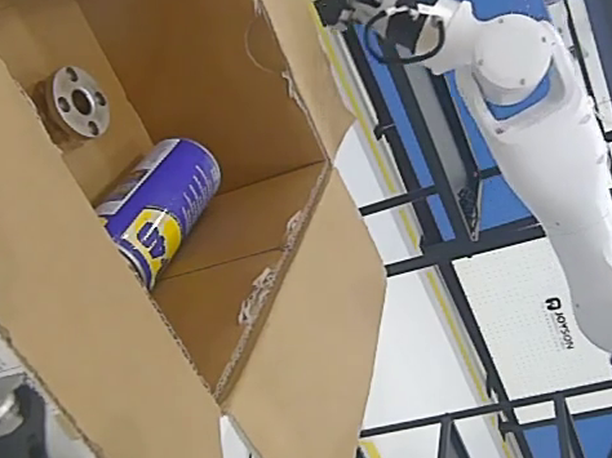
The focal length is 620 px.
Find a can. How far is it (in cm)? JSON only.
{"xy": [164, 201], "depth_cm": 45.1}
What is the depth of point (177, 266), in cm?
46.4
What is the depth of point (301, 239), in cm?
44.0
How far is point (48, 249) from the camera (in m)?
0.192
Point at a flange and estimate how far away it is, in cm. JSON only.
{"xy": [75, 102], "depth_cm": 46.1}
